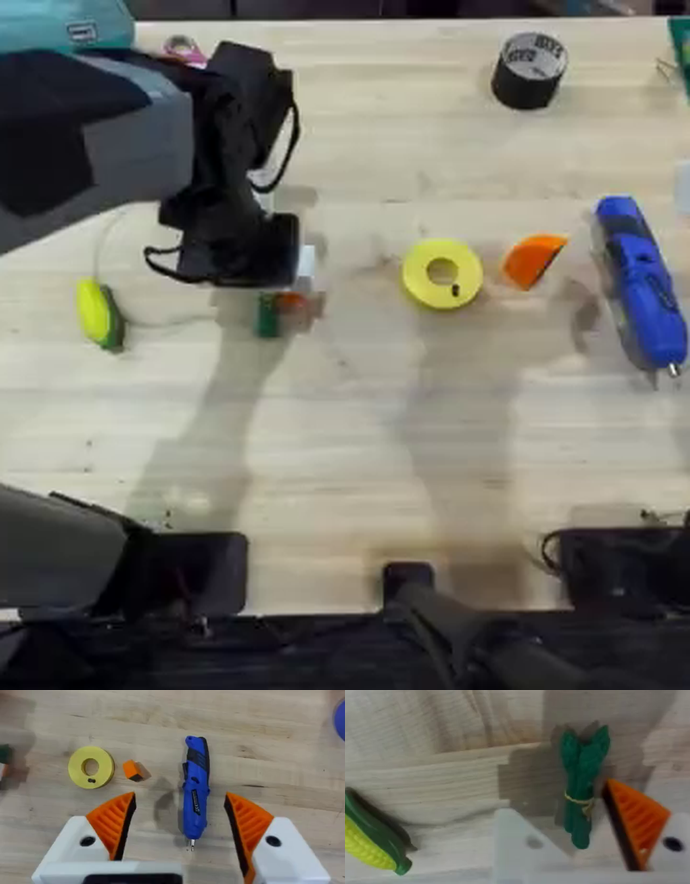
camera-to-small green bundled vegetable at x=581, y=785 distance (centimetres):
19
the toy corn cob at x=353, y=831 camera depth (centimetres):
18
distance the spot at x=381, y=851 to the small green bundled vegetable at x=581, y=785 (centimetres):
17
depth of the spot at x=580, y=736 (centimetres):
19
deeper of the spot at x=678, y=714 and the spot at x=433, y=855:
spot at x=433, y=855
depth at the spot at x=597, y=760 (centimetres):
18
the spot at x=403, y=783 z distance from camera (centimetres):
20
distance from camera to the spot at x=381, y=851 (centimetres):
19
